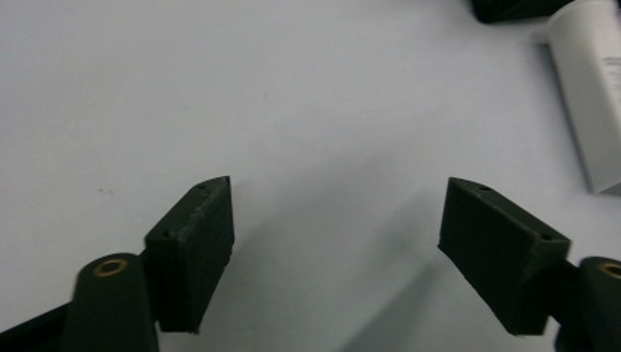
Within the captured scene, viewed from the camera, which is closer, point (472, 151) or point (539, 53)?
point (472, 151)

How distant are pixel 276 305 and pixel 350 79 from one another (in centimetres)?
10.4

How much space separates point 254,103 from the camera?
145mm

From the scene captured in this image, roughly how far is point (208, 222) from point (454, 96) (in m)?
0.125

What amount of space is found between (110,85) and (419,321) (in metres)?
0.164

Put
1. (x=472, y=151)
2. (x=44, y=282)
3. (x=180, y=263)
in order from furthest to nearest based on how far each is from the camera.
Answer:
(x=472, y=151), (x=44, y=282), (x=180, y=263)

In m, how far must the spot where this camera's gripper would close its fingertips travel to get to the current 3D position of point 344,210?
0.010

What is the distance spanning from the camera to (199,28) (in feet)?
0.550

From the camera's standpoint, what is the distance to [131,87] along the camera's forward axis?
5.84 inches

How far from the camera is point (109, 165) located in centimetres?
12.9

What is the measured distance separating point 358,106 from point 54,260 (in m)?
0.131

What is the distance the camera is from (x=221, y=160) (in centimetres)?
13.1

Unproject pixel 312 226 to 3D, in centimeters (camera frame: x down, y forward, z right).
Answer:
(1.9, 11.8, 0.1)

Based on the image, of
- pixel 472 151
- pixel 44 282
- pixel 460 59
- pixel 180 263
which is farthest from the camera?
pixel 460 59

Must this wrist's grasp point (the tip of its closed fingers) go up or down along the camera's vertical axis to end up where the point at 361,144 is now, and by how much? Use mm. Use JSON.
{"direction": "up", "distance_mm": 21}

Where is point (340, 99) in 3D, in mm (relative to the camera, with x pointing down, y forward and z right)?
(-35, 145, 14)

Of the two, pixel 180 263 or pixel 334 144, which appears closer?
pixel 180 263

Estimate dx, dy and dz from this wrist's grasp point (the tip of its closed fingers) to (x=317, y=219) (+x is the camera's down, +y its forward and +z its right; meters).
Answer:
(0.009, 0.006, -0.007)

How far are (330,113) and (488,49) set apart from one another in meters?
0.092

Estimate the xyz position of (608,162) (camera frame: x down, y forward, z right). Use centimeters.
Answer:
(-0.5, 11.7, 11.1)

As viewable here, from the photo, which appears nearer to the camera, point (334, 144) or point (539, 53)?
point (334, 144)

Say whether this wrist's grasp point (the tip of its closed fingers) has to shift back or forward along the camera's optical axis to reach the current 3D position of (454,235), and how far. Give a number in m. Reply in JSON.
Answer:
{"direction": "back", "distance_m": 0.025}

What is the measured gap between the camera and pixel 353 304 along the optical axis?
106mm

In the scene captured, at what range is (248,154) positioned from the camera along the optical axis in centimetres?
13.2

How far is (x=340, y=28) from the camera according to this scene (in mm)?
167

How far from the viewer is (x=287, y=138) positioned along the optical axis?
0.445ft

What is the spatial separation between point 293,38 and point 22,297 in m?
0.153
